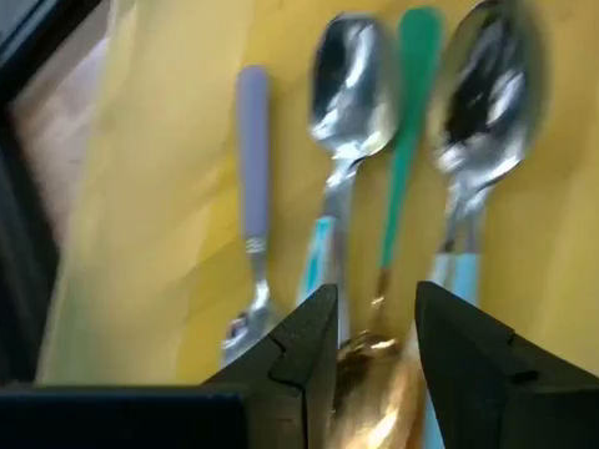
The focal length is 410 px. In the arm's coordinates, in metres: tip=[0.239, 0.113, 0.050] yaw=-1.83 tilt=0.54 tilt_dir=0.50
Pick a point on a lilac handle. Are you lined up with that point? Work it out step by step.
Lilac handle: pixel (252, 162)
Where the gripper would land: (423, 279)
Error right in the picture ≈ -0.078 m
Error up in the picture ≈ 0.054 m
Picture right, in the arm's axes = (cos(yaw), sin(yaw)) = (cos(-1.83), sin(-1.83)) = (-0.256, -0.967)
Picture up, in the arm's axes = (-sin(yaw), cos(yaw)) = (0.967, -0.256)
Move = error right · picture right + error up · picture up = -0.078 · (-0.256, -0.967) + 0.054 · (0.967, -0.256) = (0.072, 0.062) m
Target = tip + move = (0.239, 0.113) + (0.072, 0.062) = (0.311, 0.175) m
Length of the move = √(0.072² + 0.062²) = 0.095 m
Lined up (within 0.02 m)? 0.095 ≥ 0.02, so no
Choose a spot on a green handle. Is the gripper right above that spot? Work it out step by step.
Green handle: pixel (411, 101)
Where the gripper would land: (423, 279)
Error right in the picture ≈ -0.003 m
Error up in the picture ≈ 0.075 m
Picture right, in the arm's axes = (cos(yaw), sin(yaw)) = (cos(-1.83), sin(-1.83)) = (-0.256, -0.967)
Picture up, in the arm's axes = (-sin(yaw), cos(yaw)) = (0.967, -0.256)
Move = error right · picture right + error up · picture up = -0.003 · (-0.256, -0.967) + 0.075 · (0.967, -0.256) = (0.073, -0.016) m
Target = tip + move = (0.239, 0.113) + (0.073, -0.016) = (0.312, 0.097) m
Length of the move = √(0.073² + (-0.016)²) = 0.075 m
Lined up (within 0.02 m)? 0.075 ≥ 0.02, so no
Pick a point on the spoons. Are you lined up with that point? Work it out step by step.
Spoons: pixel (348, 86)
Where the gripper would land: (423, 279)
Error right in the picture ≈ -0.025 m
Error up in the picture ≈ 0.078 m
Picture right, in the arm's axes = (cos(yaw), sin(yaw)) = (cos(-1.83), sin(-1.83)) = (-0.256, -0.967)
Picture up, in the arm's axes = (-sin(yaw), cos(yaw)) = (0.967, -0.256)
Move = error right · picture right + error up · picture up = -0.025 · (-0.256, -0.967) + 0.078 · (0.967, -0.256) = (0.082, 0.004) m
Target = tip + move = (0.239, 0.113) + (0.082, 0.004) = (0.321, 0.117) m
Length of the move = √(0.082² + 0.004²) = 0.082 m
Lined up (within 0.02 m)? 0.082 ≥ 0.02, so no
